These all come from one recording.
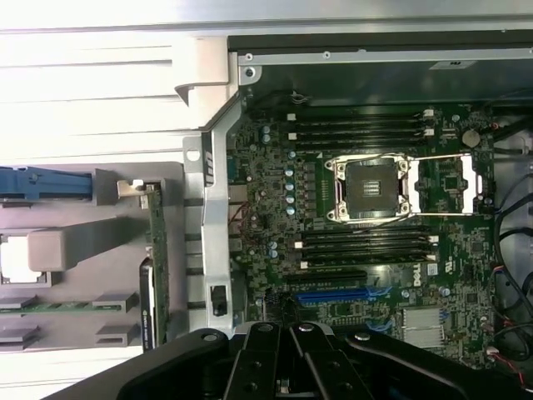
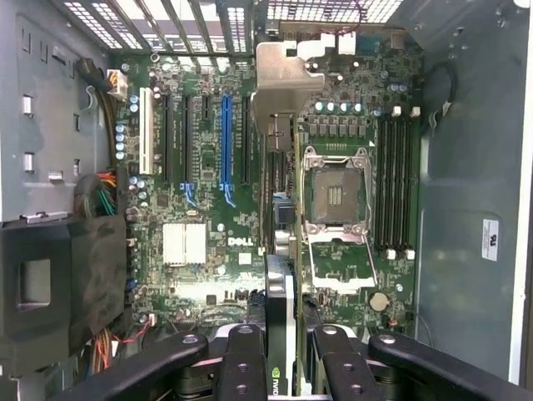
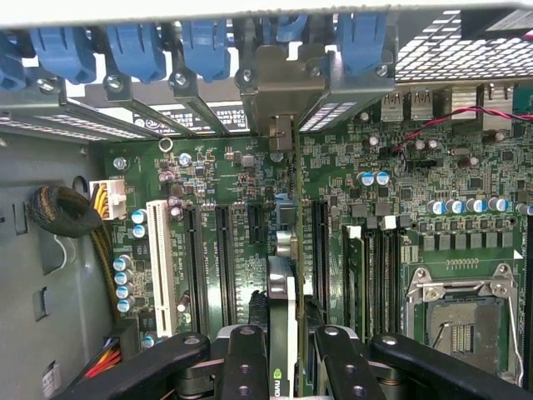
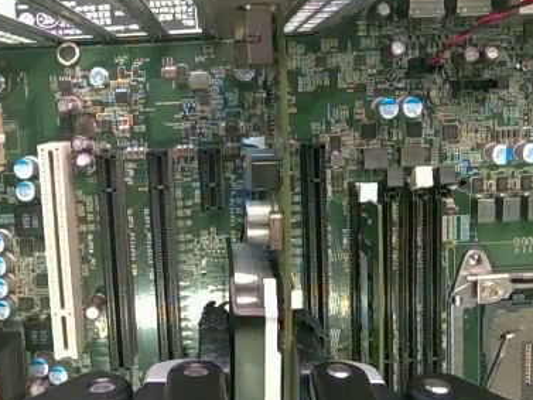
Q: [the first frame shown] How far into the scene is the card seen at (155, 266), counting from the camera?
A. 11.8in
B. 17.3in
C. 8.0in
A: A
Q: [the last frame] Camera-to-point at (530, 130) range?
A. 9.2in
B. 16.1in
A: A
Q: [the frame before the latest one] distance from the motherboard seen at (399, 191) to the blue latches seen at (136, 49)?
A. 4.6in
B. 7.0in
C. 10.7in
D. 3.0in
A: B
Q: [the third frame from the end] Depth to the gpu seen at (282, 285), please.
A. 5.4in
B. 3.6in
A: A
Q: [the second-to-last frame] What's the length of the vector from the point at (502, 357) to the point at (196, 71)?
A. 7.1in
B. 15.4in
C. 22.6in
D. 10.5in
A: D
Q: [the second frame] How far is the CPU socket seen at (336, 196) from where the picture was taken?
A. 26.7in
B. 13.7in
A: B
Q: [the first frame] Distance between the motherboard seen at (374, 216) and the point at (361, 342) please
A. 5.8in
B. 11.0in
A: B
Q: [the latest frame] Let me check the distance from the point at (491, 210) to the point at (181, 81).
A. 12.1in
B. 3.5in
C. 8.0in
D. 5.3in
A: D
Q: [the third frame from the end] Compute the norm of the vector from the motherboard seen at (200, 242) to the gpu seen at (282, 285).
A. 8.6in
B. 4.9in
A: A
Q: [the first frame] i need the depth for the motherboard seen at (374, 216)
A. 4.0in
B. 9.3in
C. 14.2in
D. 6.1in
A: C
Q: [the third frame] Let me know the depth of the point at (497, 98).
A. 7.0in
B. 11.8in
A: A
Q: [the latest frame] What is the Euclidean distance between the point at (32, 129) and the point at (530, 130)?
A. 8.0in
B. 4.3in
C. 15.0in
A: A
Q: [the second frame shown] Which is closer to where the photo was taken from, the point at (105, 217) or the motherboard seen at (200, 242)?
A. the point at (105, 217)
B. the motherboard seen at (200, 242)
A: A
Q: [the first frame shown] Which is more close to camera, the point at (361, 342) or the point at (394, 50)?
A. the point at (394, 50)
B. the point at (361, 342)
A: B
